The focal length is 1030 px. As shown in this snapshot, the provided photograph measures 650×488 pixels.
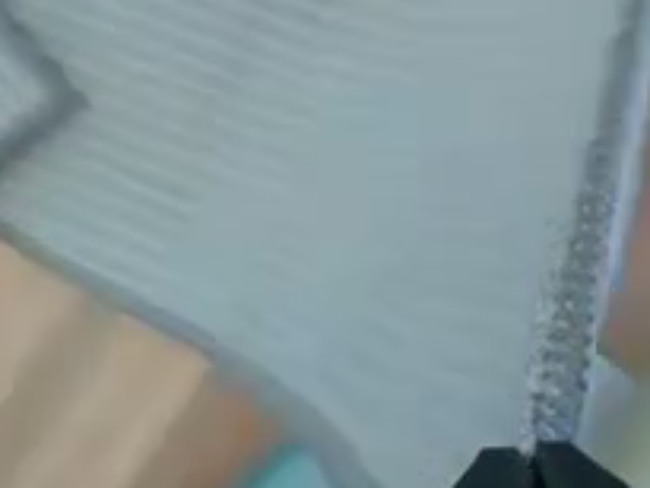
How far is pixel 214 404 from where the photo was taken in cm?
34.6

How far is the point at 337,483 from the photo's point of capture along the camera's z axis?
32.1 cm

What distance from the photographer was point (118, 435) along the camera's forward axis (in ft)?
1.159

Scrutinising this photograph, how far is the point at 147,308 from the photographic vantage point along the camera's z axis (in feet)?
1.140

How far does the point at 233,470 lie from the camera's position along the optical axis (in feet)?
1.125

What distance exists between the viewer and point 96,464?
0.354m
